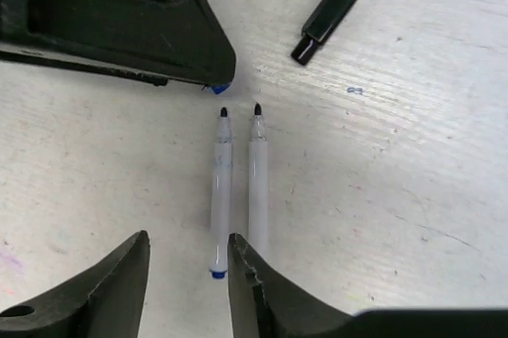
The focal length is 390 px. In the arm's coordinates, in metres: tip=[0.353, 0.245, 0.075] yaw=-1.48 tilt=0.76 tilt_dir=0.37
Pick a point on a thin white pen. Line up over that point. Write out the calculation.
Thin white pen: at (221, 174)
Where the gripper would land: (218, 214)
Offset right in the picture ≈ 0.002 m
Offset up in the picture ≈ 0.021 m
Picture right, in the arm's axes = (cos(yaw), sin(yaw)) = (cos(-1.48), sin(-1.48)) = (0.091, -0.996)
Picture up, in the arm's axes = (-sin(yaw), cos(yaw)) = (0.996, 0.091)
Move = offset right * picture right + offset up * picture up = 0.002 * (0.091, -0.996) + 0.021 * (0.996, 0.091) = (0.021, 0.000) m
Target = tip + move = (0.353, 0.245) + (0.021, 0.000) = (0.374, 0.245) m
Length of the move = sqrt(0.021^2 + 0.000^2) = 0.021 m
Lined up already (within 0.02 m)? 0.021 >= 0.02, so no
